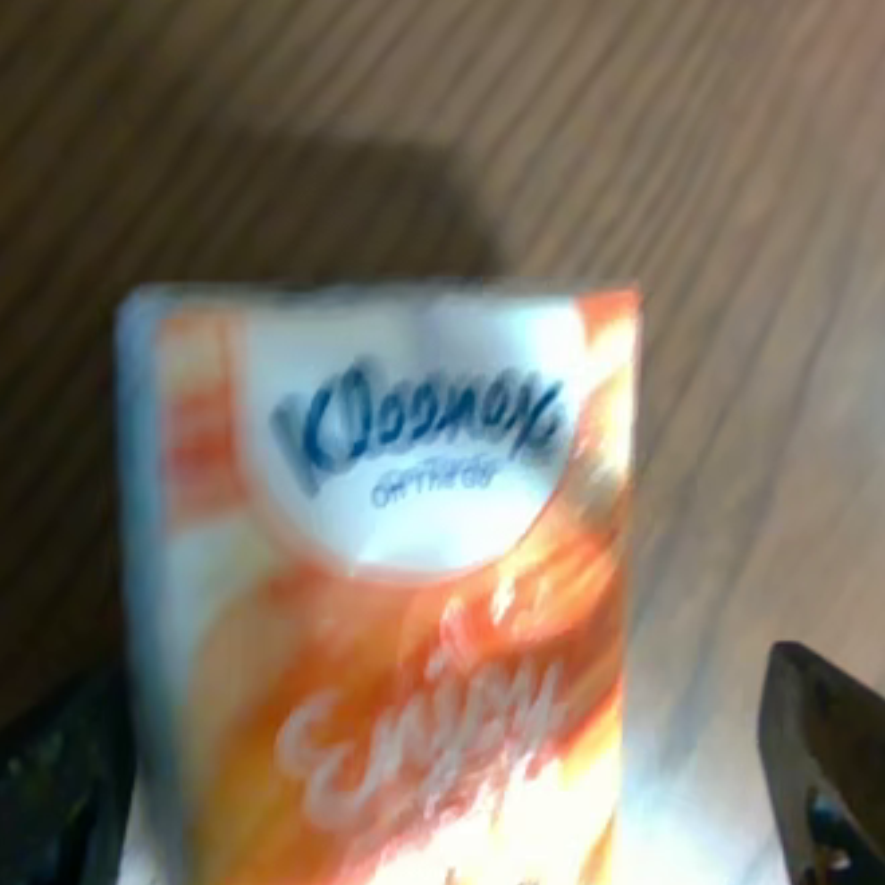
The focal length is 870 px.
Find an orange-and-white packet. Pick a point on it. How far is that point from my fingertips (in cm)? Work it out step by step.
Where the fingertips would meet: pixel (430, 731), depth ≈ 9.5 cm
Orange-and-white packet: pixel (376, 430), depth ≈ 7.7 cm
Forward = object depth - fingertip depth = 7.7 - 9.5 = -1.8 cm
Right of the fingertips ≈ -0.5 cm
Down from the fingertips ≈ -3.3 cm
Straight-line distance = √(forward² + right² + down²) = √((-1.8)² + (-0.5)² + (-3.3)²) = 3.8 cm
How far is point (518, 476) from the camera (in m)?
0.08
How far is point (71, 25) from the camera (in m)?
0.09
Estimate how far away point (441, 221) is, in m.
0.11
